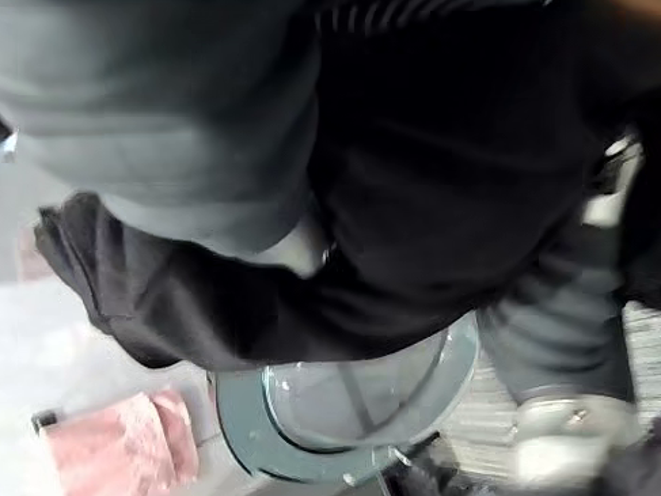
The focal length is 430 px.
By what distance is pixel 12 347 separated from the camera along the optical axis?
45.31 inches

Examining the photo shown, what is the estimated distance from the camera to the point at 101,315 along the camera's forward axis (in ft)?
0.546

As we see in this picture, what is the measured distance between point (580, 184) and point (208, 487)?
4.386ft

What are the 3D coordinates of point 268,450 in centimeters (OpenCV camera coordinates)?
(-6.9, 22.3, 46.6)

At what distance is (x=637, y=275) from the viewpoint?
0.204m

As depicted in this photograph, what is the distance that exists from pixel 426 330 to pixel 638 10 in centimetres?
13.2

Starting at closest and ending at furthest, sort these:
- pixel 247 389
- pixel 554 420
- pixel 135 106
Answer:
pixel 135 106 < pixel 554 420 < pixel 247 389

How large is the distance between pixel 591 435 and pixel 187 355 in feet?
0.604

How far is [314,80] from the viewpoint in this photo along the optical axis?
8.1 centimetres

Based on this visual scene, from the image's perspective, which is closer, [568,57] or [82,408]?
[568,57]

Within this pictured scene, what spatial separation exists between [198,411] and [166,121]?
4.326 feet

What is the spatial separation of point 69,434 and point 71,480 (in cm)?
11.4

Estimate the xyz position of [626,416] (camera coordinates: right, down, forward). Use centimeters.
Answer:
(14.4, 8.2, 20.1)

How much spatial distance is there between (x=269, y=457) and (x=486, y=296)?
0.381 meters

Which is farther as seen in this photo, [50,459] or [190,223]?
[50,459]

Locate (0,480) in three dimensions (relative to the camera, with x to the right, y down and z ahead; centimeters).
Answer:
(-83.1, 58.6, 107.8)

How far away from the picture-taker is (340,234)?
0.394 ft

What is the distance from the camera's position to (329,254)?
0.412ft

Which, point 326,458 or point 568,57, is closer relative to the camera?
point 568,57

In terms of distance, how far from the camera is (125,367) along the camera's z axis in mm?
1224

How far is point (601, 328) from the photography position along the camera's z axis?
20.5 centimetres

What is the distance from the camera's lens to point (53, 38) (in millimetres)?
49

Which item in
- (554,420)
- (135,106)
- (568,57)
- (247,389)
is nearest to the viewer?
(135,106)
